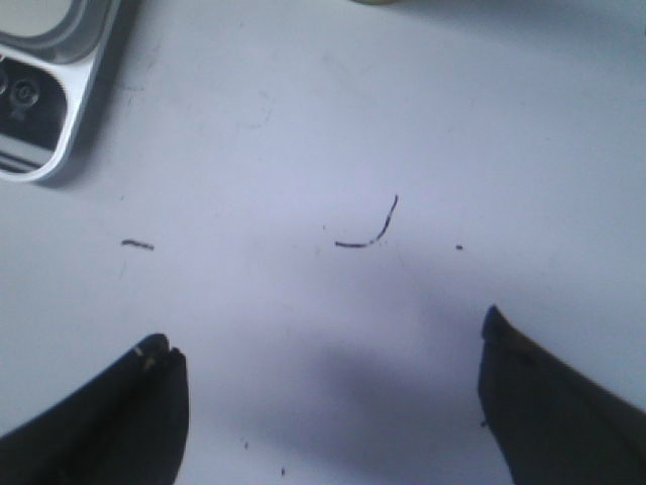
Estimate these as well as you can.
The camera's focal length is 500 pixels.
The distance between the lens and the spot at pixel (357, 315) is 231mm.
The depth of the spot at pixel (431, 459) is 229mm.
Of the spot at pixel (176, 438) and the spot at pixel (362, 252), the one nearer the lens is the spot at pixel (176, 438).
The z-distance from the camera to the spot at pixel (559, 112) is 229mm.
